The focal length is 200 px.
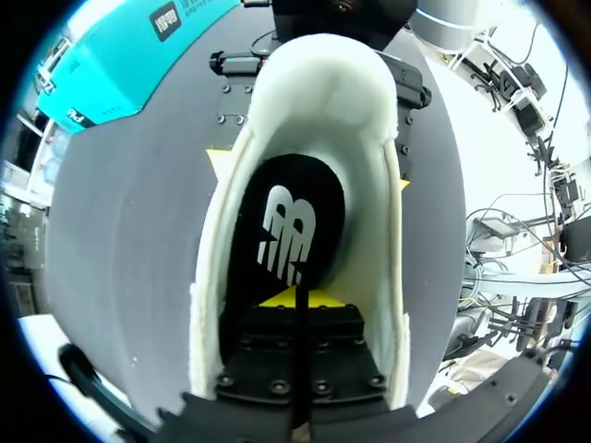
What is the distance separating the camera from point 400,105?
9.6 centimetres

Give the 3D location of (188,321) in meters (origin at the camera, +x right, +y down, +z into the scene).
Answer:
(-0.094, 0.088, 0.128)

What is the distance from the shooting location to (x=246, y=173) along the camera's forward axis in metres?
0.069

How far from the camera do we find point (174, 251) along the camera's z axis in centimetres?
13.8

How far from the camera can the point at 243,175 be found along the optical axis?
0.068 meters

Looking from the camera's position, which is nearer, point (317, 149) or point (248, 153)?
point (248, 153)

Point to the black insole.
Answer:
(286, 221)

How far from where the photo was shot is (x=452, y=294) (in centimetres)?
14.6

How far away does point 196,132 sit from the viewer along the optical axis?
156mm

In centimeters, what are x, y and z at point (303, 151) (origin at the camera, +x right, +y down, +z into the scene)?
(0.2, -3.3, 9.5)

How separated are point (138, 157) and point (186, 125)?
6.6 cm

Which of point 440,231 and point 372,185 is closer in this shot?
point 372,185

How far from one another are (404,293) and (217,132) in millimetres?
185

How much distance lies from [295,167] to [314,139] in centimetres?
2.1

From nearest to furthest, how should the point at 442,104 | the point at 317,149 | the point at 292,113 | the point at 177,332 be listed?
the point at 292,113 < the point at 317,149 < the point at 177,332 < the point at 442,104

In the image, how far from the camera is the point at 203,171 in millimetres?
150

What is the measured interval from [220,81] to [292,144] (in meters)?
0.170

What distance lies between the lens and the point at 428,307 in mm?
142
